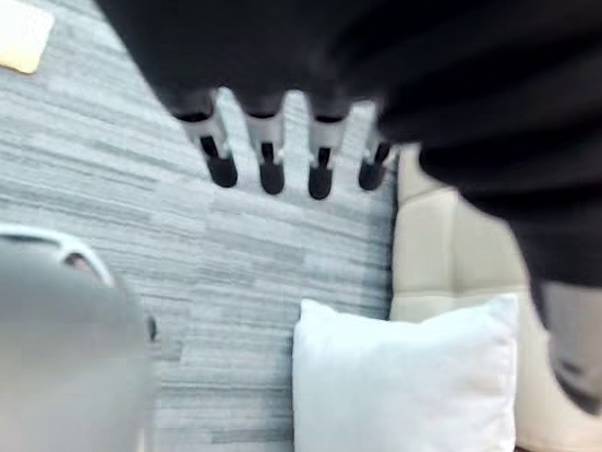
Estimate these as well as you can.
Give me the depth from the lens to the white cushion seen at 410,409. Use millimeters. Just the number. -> 356
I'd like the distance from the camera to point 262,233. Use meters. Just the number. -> 0.629
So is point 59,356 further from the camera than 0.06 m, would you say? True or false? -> true
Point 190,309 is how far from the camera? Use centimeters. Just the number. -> 54.6
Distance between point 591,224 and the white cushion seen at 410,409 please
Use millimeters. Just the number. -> 348
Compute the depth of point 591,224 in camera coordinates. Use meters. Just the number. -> 0.081
